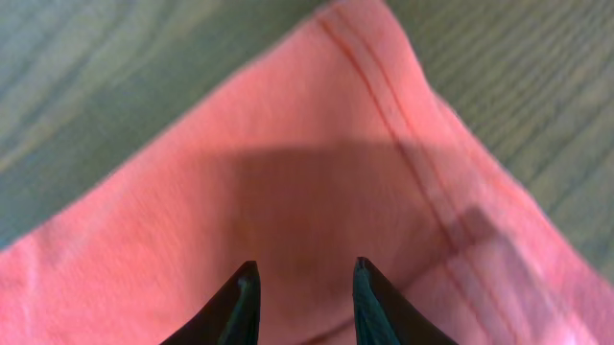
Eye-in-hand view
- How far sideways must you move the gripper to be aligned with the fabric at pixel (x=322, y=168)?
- Right 0.7 cm
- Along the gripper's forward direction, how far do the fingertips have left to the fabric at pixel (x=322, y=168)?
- 3.4 cm
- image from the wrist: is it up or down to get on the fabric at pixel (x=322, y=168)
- Up
